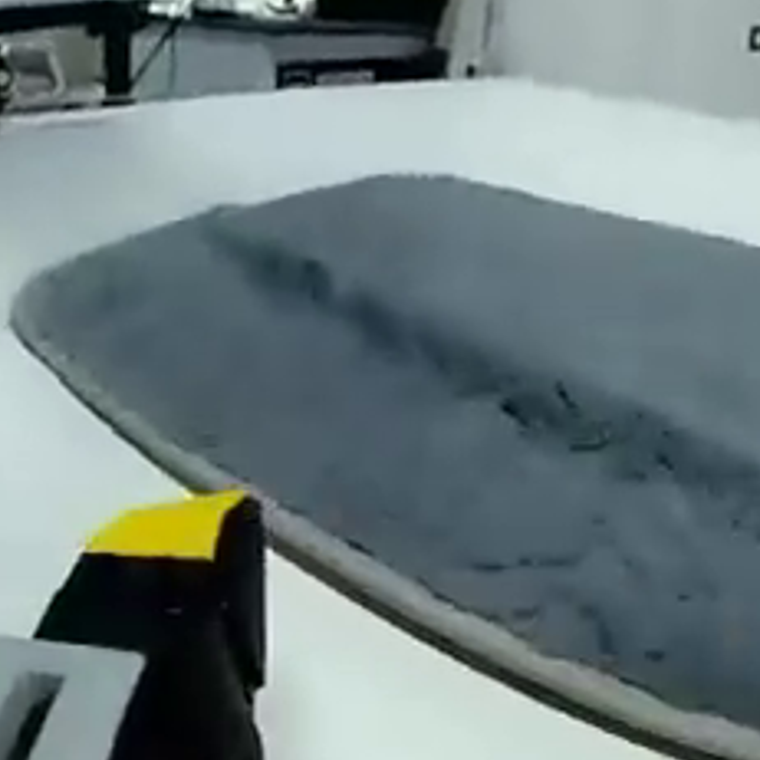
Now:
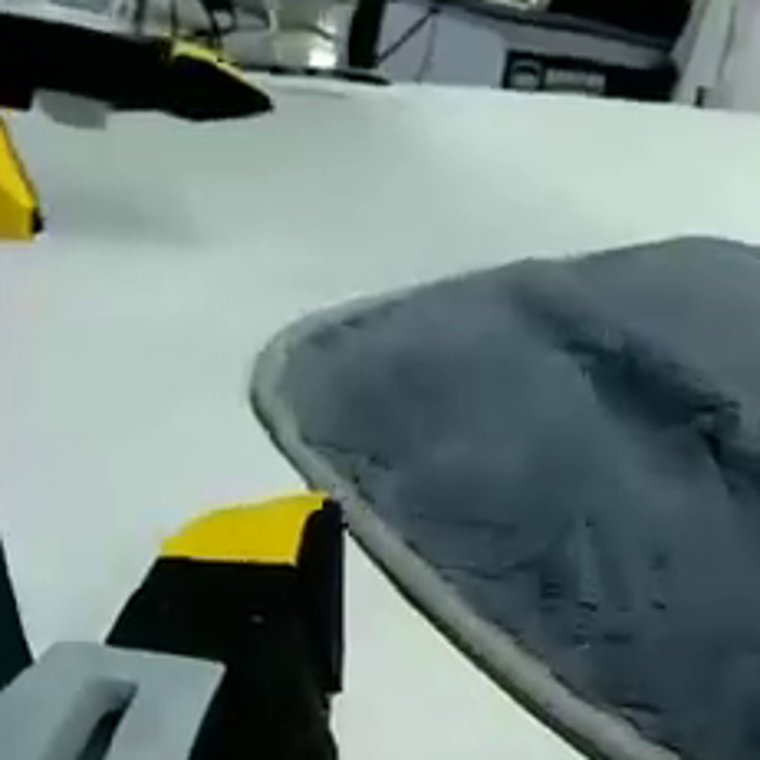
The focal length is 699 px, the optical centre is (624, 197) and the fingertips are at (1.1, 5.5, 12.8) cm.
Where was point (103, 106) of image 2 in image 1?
out of view
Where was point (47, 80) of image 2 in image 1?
out of view
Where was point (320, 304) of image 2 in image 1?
[48, 264]
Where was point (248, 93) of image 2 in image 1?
out of view
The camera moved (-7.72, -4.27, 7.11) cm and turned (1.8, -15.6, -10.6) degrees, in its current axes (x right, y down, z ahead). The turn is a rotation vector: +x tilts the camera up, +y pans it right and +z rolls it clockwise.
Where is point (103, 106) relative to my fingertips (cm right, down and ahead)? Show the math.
In image 1: out of view, so can't triangulate
Depth ≈ 21.5 cm
Right of the camera ≈ -20.3 cm
Down from the camera ≈ -3.5 cm
Offset = (right, down, depth) - fingertips = (-20.3, -3.5, 21.5) - (1.1, 5.5, 12.8) = (-21.4, -9.0, 8.7) cm
Between the fingers? no
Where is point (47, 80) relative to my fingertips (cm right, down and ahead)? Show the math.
In image 1: out of view, so can't triangulate
Depth ≈ 19.7 cm
Right of the camera ≈ -22.2 cm
Down from the camera ≈ -4.5 cm
Offset = (right, down, depth) - fingertips = (-22.2, -4.5, 19.7) - (1.1, 5.5, 12.8) = (-23.3, -10.0, 6.9) cm
Between the fingers? no
